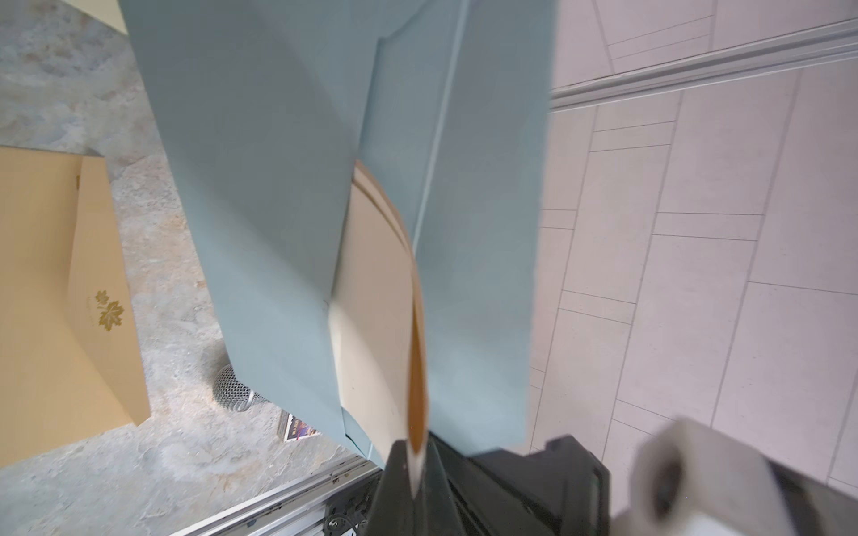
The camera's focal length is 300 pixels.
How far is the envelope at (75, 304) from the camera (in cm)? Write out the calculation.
Physical size ≈ 22.1 cm
Edge pixels: (75, 155), (75, 441)
Apparent size = 441 - 155 = 286 px
Distance = focal length * physical size / apparent size = 300 * 22.1 / 286 = 23.2 cm
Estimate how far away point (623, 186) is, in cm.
56.3
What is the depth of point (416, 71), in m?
0.067
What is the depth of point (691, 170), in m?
0.501
